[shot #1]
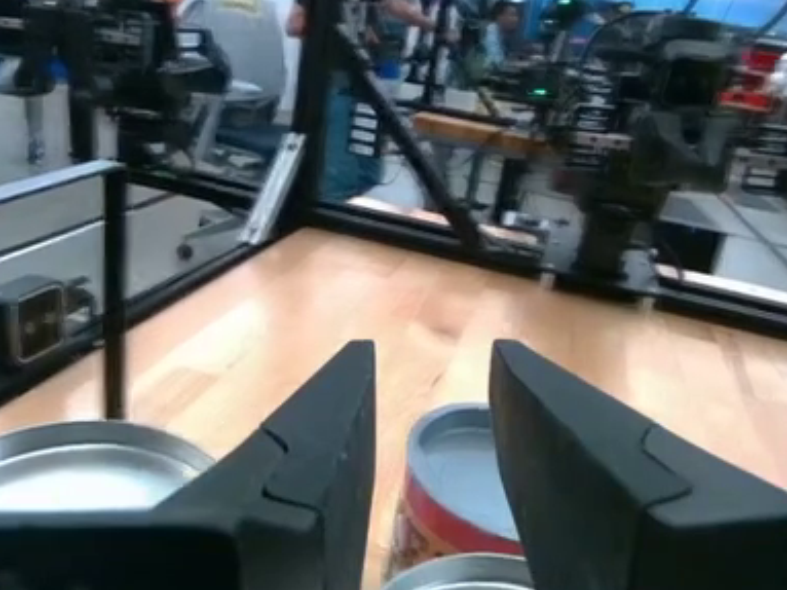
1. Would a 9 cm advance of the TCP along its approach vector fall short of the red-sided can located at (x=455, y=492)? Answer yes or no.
No.
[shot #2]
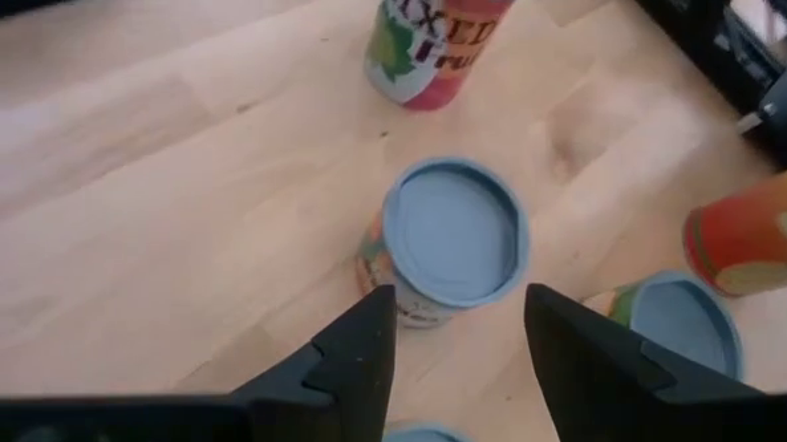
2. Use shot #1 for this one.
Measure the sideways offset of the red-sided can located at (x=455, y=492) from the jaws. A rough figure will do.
Right: 1 cm.
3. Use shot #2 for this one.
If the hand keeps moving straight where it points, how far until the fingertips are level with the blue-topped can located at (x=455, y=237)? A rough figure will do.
7 cm.
